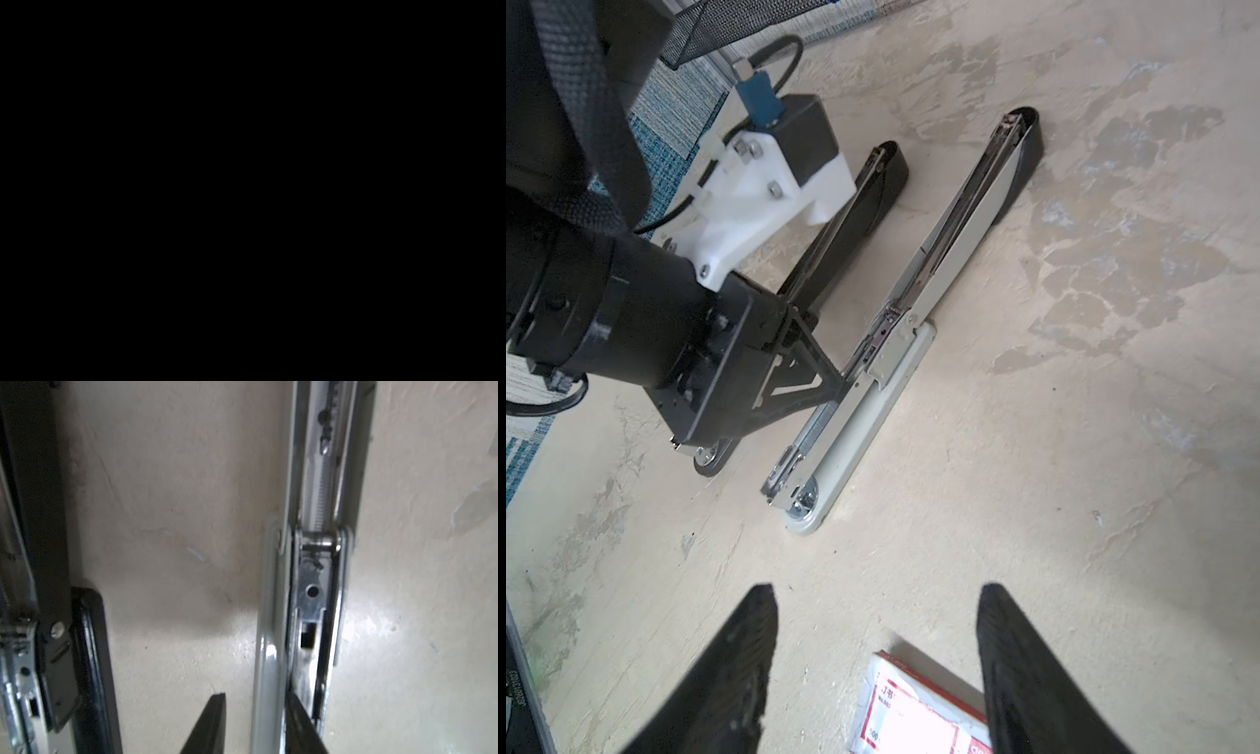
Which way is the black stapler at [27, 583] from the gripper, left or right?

left

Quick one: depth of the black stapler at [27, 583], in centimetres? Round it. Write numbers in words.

eight centimetres

